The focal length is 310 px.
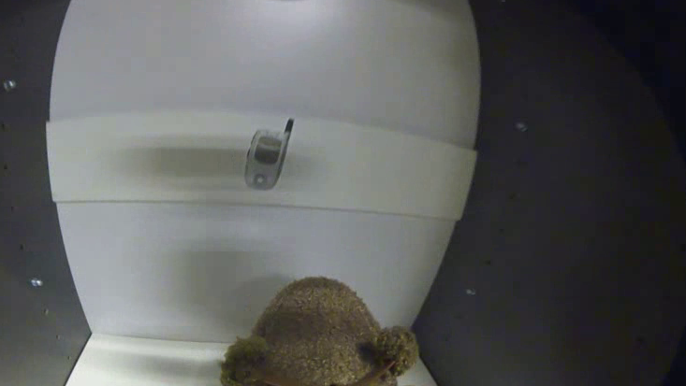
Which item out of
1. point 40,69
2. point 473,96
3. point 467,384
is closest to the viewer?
point 40,69

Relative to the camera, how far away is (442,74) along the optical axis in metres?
0.234

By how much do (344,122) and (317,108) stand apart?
0.074 ft

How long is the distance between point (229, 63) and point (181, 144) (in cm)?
7.4

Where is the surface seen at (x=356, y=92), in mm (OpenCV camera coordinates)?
(14, -85, 217)

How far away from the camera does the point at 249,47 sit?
0.186 metres

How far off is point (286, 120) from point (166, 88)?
3.42 inches

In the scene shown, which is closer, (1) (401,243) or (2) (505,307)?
(2) (505,307)

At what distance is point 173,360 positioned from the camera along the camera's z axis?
194mm

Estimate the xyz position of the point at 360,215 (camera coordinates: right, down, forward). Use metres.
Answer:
(0.014, 0.020, 0.242)

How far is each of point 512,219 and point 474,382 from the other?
15.3 cm

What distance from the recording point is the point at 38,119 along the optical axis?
0.131 metres

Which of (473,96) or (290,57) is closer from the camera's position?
(290,57)

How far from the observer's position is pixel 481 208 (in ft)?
0.812

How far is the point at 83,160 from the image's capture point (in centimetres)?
16.1

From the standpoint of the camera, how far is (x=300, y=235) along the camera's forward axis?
232 mm

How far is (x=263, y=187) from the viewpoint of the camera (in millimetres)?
212
